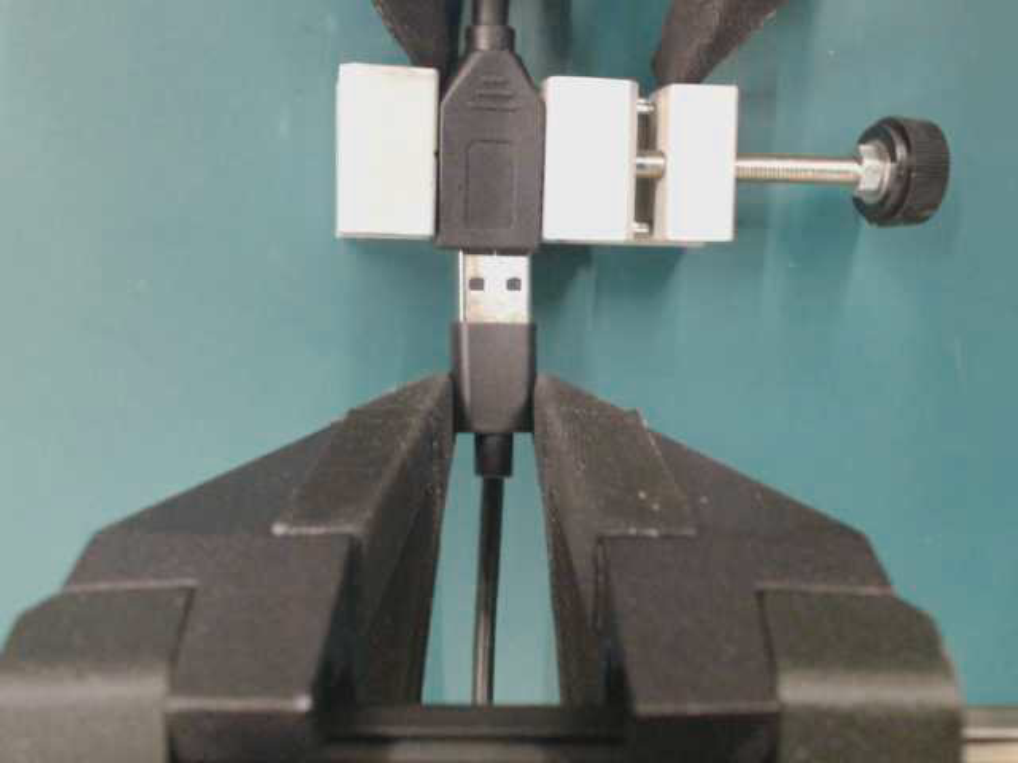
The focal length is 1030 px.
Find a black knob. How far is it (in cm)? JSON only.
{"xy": [916, 150], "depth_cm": 20.2}
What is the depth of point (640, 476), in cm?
10.6
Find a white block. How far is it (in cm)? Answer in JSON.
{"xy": [387, 104], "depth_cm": 18.3}
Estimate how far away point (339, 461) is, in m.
0.112
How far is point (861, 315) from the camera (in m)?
0.235
